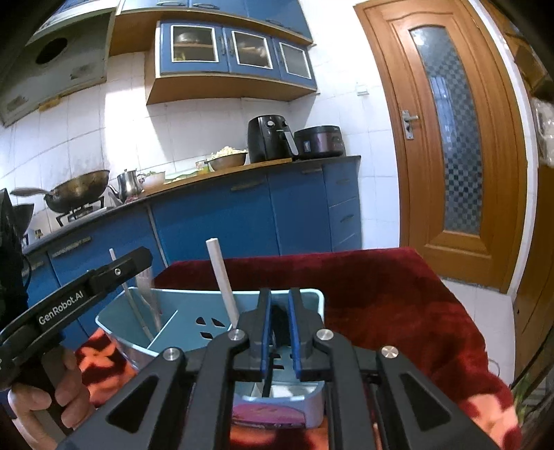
how far is it pixel 441,335 to pixel 412,173
I need it in inches. Round it. Reply in plain English. -> The actual distance between pixel 441,335 and pixel 412,173 is close to 47 in.
Which object lies further away from the lens, pixel 412,173 or pixel 441,335? Reply in plain English. -> Of pixel 412,173 and pixel 441,335, the one farther from the camera is pixel 412,173.
Estimate the true distance between pixel 385,82 and pixel 206,149. I need it in inches. Round it. Reply in plain English. -> The direct distance between pixel 385,82 and pixel 206,149 works out to 46 in.
What is the direct line distance between pixel 377,119 and pixel 174,339 in inches? Round it. Reply in plain English. -> Taking depth into account, pixel 377,119 and pixel 174,339 are 56 in apart.
What depth does the camera see pixel 377,119 at in inches? Round it. Reply in plain English. -> Relative to the camera, pixel 377,119 sits at a depth of 42 in.
Is pixel 294,214 at less than 20 in from the camera? (Y/N) -> N
Which is nearest the camera out of pixel 206,149 and pixel 174,339? Reply in plain English. -> Of pixel 174,339 and pixel 206,149, the one nearer the lens is pixel 174,339.
Work out how far pixel 385,82 is from the camera's viewpoint. I need it in inches. Round it. Reply in plain English. -> The range from the camera to pixel 385,82 is 35 in.
